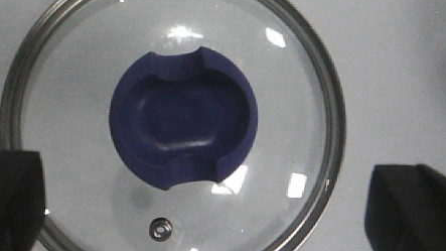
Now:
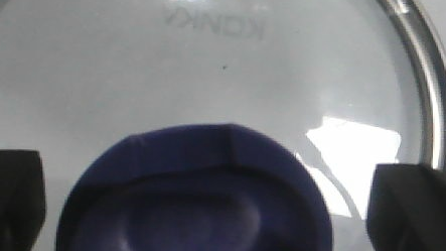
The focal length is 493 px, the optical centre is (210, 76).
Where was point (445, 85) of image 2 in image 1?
[336, 78]
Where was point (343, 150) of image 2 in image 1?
[279, 124]
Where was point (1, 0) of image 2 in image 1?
[68, 30]
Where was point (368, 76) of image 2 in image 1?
[289, 75]
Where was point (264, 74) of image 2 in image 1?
hidden
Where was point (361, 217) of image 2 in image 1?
[296, 171]
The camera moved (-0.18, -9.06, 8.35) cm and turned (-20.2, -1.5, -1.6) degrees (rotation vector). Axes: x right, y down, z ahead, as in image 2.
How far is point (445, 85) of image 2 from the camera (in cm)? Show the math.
Match in image 1: (336, 78)
Lens distortion: small
Without the rotation = (336, 78) rotated by (20.2, 1.5, 1.6) degrees = (361, -100)
Parallax in y = -100 - 85 = -185 px
Pixels from centre = -100 - 76 = -176 px
Depth = (focal length * move down - pixels from centre * move ahead) / parallax = (493 * (-9.06) - (-176) * 8.35) / (-185) = (-4466.58 - (-1469.6)) / (-185) = -2996.98 / (-185) = 16.2 cm
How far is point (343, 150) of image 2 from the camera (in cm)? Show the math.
Match in image 1: (279, 124)
Lens distortion: small
Without the rotation = (279, 124) rotated by (20.2, 1.5, 1.6) degrees = (296, -51)
Parallax in y = -51 - 150 = -201 px
Pixels from centre = -51 - 76 = -127 px
Depth = (focal length * move down - pixels from centre * move ahead) / parallax = (493 * (-9.06) - (-127) * 8.35) / (-201) = (-4466.58 - (-1060.45)) / (-201) = -3406.13 / (-201) = 16.9 cm
